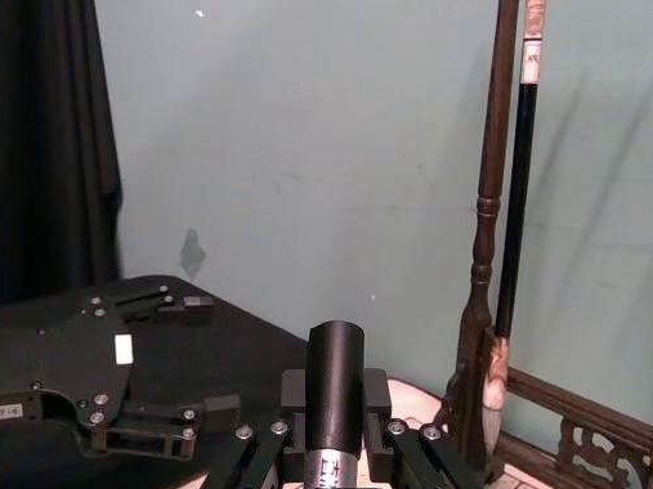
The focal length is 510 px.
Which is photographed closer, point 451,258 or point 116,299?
point 116,299

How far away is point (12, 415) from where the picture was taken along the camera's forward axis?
231mm

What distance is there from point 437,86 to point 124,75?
0.536 m

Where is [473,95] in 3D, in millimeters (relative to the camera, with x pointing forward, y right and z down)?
(390, 113, -115)

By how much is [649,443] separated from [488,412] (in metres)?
0.076

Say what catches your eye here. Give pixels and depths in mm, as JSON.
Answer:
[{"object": "marker", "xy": [335, 403], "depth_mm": 156}]

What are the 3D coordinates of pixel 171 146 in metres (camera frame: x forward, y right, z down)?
(0.694, -0.215, -0.137)

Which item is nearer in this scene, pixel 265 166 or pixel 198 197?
pixel 265 166

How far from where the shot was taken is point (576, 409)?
0.270m

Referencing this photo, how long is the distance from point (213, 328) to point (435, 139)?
0.337 meters

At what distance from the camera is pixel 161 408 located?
245 mm

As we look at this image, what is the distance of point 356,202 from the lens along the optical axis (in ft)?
1.614

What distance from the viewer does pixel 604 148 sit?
0.332 metres

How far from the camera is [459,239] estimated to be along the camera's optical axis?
42.1 cm

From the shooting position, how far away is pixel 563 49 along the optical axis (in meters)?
0.337

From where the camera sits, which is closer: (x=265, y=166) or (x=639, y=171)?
(x=639, y=171)

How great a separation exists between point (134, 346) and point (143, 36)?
43.0 cm

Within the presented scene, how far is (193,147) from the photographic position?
658mm
